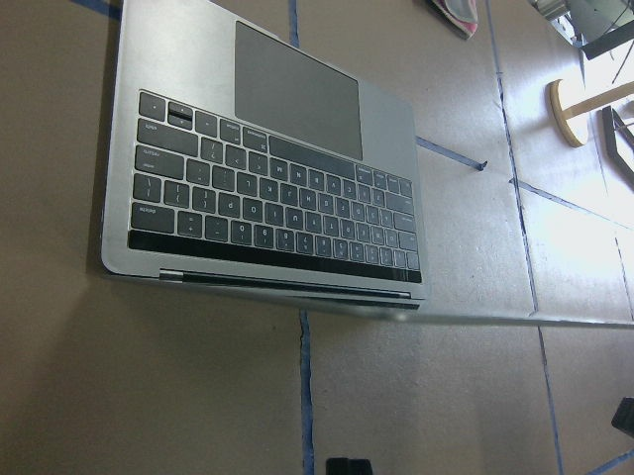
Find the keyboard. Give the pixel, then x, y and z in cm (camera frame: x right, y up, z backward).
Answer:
(268, 198), at (-3.6, 3.1, -34.4)

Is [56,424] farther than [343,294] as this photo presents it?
No

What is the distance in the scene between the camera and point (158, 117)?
29.8 centimetres

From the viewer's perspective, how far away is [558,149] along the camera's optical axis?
31.79 inches

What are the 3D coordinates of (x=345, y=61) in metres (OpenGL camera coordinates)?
(0.028, 0.177, -0.457)

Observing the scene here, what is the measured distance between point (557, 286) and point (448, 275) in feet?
0.927

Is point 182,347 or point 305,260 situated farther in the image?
point 305,260

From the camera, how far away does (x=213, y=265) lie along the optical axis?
302mm

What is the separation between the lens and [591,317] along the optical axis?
2.429ft

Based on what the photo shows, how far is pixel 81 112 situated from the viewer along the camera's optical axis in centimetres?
27.5

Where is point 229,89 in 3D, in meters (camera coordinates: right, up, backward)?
(-0.066, 0.112, -0.343)

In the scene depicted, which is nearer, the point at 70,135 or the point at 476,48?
the point at 70,135

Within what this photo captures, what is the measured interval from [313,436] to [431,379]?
0.152m

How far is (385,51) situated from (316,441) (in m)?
0.403

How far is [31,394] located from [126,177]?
0.127 m

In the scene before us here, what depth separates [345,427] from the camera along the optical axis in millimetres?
355

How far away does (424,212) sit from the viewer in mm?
491

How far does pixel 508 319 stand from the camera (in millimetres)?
560
